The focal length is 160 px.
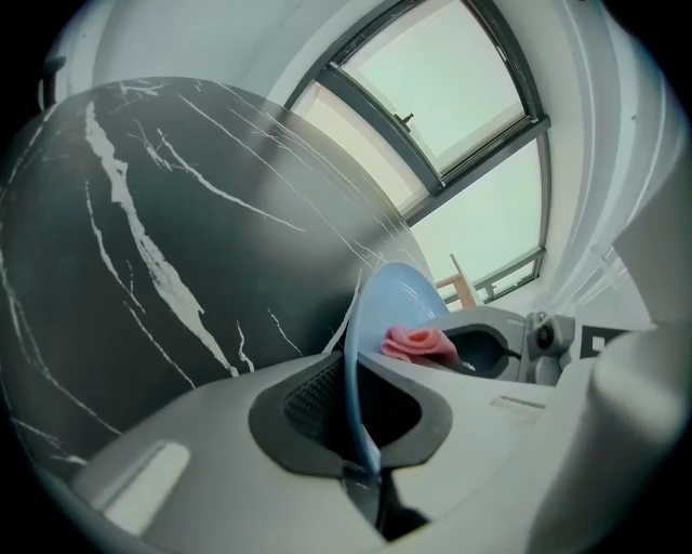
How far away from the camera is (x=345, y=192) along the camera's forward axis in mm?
275

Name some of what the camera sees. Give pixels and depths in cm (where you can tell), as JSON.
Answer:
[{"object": "cloth", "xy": [416, 345], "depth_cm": 10.7}, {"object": "large window", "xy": [465, 120]}, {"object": "plate", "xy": [391, 315], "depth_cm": 16.6}]

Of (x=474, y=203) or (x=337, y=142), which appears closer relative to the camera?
(x=337, y=142)

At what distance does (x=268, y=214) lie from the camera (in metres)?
0.133

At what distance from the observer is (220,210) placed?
0.101 m

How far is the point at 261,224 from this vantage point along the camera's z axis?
123 millimetres

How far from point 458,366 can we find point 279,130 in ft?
1.376

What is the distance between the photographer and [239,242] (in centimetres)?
10.3

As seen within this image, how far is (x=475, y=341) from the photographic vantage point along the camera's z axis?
4.52 inches

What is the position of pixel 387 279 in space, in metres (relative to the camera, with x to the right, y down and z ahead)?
(0.047, 0.006, 0.177)

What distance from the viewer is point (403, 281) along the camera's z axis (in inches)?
7.68

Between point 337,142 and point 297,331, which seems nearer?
point 297,331

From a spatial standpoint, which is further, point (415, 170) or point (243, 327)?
point (415, 170)

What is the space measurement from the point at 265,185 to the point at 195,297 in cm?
12.8

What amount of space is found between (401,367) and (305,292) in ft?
0.274

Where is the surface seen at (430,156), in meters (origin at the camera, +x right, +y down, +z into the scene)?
(0.494, -0.676, 0.758)

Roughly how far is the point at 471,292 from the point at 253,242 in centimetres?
106.5

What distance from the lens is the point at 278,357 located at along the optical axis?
87mm
